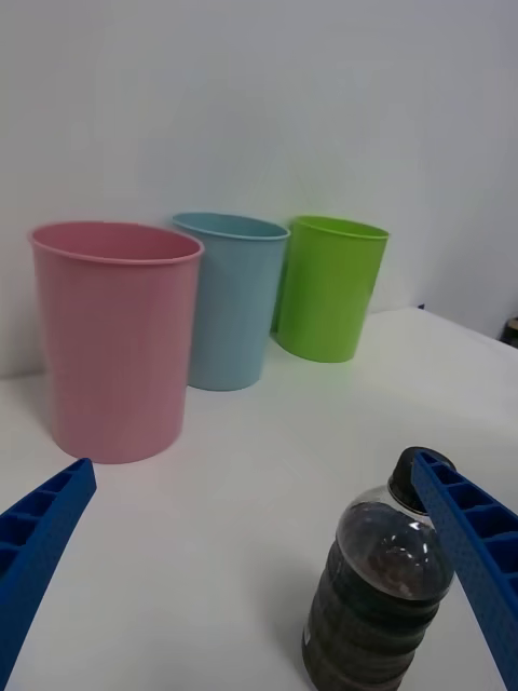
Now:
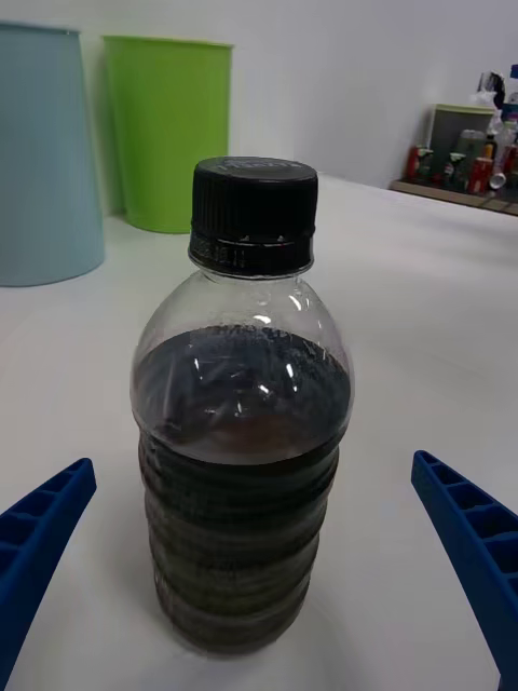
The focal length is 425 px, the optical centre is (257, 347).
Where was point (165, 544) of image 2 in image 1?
[331, 624]
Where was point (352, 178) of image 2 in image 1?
[470, 315]
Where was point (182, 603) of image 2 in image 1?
[328, 663]
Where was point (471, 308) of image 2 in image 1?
out of view
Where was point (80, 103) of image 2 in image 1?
[277, 276]
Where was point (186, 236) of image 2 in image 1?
[322, 365]
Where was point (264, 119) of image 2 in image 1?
[399, 267]
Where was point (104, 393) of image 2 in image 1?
[264, 496]
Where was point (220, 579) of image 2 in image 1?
[360, 654]
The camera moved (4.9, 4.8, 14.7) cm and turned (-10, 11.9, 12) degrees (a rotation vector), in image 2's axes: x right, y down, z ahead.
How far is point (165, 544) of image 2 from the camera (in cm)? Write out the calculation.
Same point in image 1: (331, 624)
Lens distortion: small
With the camera's turn undone = (331, 624) rotated by (10, -11.9, -12) degrees = (282, 513)
Parallax in x = 282 - 165 = 117 px
Pixels from centre = 282 - 257 = 25 px
Depth = (focal length · move right - pixels from centre · move ahead) / parallax = (425 · 4.9 - 25 · 14.7) / 117 = (2082.5 - 367.5) / 117 = 1715 / 117 = 14.7 cm
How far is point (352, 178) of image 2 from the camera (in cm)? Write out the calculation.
Same point in image 1: (470, 315)
Lens distortion: small
With the camera's turn undone = (470, 315) rotated by (10, -11.9, -12) degrees = (356, 211)
Parallax in y = 211 - 178 = 33 px
Pixels from centre = 211 - 347 = -136 px
Depth = (focal length · move down - pixels from centre · move ahead) / parallax = (425 · 4.8 - (-136) · 14.7) / 33 = (2040 - (-1999.2)) / 33 = 4039.2 / 33 = 122.4 cm
